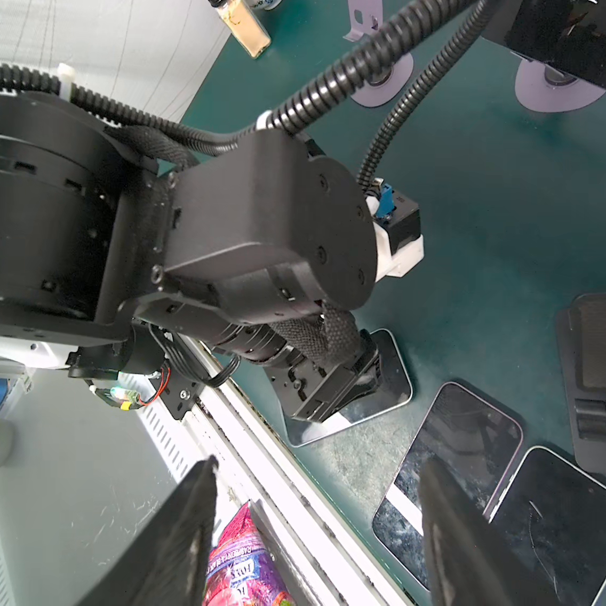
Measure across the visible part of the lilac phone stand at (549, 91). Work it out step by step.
True span ≈ 7.1 cm
Endpoints: (516, 77), (583, 106)
Apparent span = √((583 − 516)² + (106 − 77)²) = 73 px
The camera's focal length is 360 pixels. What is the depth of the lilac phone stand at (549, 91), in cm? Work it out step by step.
Distance = focal length × true span / apparent span = 360 × 7.1 / 73 = 35.0 cm
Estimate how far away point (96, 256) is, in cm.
13.4
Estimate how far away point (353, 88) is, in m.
0.115
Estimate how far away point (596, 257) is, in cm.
30.3
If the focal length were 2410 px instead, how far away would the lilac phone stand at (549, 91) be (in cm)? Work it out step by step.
Distance = focal length × true span / apparent span = 2410 × 7.1 / 73 = 234.4 cm
